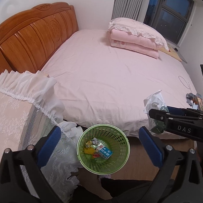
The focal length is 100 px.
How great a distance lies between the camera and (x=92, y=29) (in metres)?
1.31

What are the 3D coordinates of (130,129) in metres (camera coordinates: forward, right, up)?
(0.597, 0.193, -0.188)

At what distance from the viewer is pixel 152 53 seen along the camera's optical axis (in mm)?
973

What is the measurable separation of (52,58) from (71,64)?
254 millimetres

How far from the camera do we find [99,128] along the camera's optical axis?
519 mm

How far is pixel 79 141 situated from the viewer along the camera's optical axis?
428 mm

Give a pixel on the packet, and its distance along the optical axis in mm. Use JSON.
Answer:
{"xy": [154, 106], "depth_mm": 173}

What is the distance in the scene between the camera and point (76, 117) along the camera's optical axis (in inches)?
22.19

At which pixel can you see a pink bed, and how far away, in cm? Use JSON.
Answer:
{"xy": [109, 75], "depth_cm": 73.1}

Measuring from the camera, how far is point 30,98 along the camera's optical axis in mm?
208

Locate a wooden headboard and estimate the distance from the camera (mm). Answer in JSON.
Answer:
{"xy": [28, 40], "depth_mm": 443}

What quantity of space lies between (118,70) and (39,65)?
2.257 feet

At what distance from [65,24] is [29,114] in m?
1.22

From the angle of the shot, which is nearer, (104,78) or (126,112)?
(126,112)

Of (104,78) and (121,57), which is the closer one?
(104,78)

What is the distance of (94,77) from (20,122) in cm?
59.8

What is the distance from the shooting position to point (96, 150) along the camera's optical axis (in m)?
0.61

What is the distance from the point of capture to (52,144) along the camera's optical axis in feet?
0.28

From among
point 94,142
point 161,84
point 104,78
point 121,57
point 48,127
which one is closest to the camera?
point 48,127

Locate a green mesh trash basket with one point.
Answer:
(117, 133)

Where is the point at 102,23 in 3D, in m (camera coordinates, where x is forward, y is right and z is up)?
(1.213, 0.028, 1.305)

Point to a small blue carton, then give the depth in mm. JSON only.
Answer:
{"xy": [104, 152], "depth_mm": 596}
